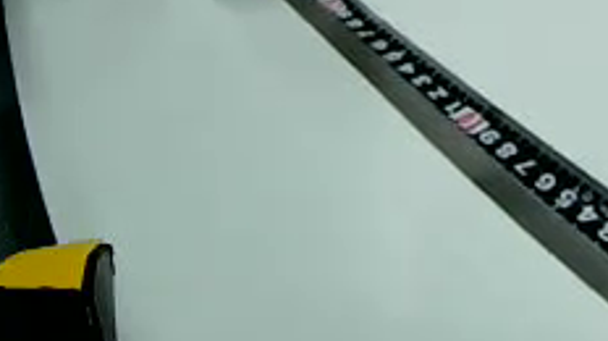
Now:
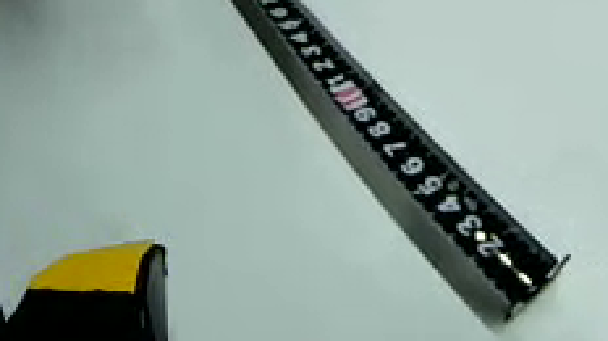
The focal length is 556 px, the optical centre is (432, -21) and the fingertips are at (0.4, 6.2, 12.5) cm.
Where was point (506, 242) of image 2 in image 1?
out of view
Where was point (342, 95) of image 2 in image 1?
[463, 121]
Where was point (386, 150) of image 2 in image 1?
[518, 169]
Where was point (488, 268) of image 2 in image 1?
out of view
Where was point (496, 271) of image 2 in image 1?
out of view
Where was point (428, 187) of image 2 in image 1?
[564, 200]
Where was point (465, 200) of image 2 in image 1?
[601, 209]
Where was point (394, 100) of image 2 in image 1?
[515, 121]
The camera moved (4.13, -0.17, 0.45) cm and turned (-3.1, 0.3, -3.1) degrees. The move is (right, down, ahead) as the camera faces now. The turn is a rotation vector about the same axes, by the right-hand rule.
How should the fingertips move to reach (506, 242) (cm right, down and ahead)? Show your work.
Match in image 1: out of view, so can't triangulate
Estimated depth ≈ 16.1 cm
Right of the camera ≈ 2.3 cm
Down from the camera ≈ 8.3 cm
From the fingertips = (right, down, depth) - fingertips = (2.3, 8.3, 16.1) - (0.4, 6.2, 12.5) = (1.9, 2.1, 3.6) cm
Between the fingers? no
